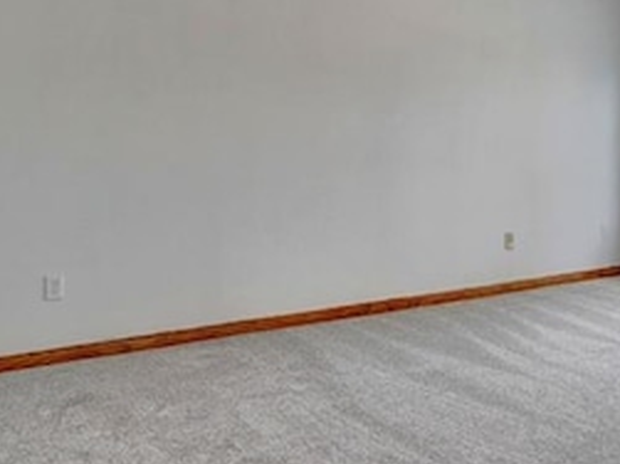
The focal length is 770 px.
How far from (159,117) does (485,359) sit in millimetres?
2033

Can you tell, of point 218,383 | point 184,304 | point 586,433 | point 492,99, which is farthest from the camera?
point 492,99

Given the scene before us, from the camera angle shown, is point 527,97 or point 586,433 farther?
point 527,97

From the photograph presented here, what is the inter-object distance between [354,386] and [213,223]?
4.39ft

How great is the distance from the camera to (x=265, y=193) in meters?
4.40

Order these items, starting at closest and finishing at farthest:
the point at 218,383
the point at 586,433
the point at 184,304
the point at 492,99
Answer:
the point at 586,433 < the point at 218,383 < the point at 184,304 < the point at 492,99

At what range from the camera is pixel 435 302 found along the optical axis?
4.87 m

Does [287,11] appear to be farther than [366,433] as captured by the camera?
Yes

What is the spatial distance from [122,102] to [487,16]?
94.6 inches

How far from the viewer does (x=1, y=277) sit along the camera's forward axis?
3.90 meters

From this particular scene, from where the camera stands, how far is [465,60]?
489 cm

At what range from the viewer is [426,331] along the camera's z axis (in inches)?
165

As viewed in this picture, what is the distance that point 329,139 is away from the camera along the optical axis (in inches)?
178

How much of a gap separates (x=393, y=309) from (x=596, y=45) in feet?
8.32

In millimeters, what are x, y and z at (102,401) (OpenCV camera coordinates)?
(-776, 651, 3394)

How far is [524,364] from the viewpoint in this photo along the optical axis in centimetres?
352

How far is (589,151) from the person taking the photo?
17.7 ft

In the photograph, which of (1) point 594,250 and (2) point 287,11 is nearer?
(2) point 287,11

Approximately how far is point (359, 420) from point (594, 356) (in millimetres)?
1286

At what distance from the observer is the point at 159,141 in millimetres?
4122

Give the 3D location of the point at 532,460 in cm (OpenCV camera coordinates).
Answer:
(73, 74, 249)

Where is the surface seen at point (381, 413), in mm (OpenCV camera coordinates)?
(293, 687, 3032)

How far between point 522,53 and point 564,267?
1589mm
